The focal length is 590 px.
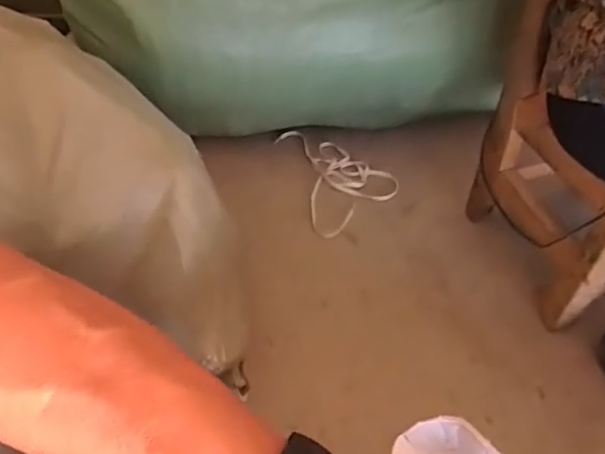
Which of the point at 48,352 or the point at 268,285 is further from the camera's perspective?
the point at 268,285

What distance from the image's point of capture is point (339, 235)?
101.9 cm

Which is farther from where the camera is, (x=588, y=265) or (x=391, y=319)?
(x=391, y=319)

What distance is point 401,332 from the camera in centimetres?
89.4

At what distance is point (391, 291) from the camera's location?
0.937m

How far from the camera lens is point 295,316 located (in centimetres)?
89.7

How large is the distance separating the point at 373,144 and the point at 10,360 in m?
1.059

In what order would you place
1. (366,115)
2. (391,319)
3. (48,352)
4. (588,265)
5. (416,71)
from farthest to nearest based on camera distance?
1. (366,115)
2. (416,71)
3. (391,319)
4. (588,265)
5. (48,352)

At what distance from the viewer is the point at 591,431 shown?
31.11 inches

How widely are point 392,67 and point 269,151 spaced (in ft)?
0.959

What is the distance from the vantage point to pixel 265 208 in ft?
3.308

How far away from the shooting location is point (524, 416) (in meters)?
0.800

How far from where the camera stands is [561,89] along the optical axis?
704mm

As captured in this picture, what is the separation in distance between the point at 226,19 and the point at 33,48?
0.331m

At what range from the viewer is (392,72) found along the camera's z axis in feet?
3.367

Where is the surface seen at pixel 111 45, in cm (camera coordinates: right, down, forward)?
(-31.7, -30.0, 97.6)

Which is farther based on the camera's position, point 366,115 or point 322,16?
point 366,115

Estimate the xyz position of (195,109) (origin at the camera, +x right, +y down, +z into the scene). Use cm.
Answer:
(-19.1, -20.8, 104.7)

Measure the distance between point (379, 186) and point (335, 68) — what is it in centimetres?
23.8

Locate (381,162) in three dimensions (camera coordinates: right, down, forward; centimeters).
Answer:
(15.6, -12.7, 116.3)

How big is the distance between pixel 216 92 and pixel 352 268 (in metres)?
0.381

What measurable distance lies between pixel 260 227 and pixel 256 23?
0.321 meters

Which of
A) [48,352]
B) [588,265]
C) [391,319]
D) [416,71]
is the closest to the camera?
[48,352]
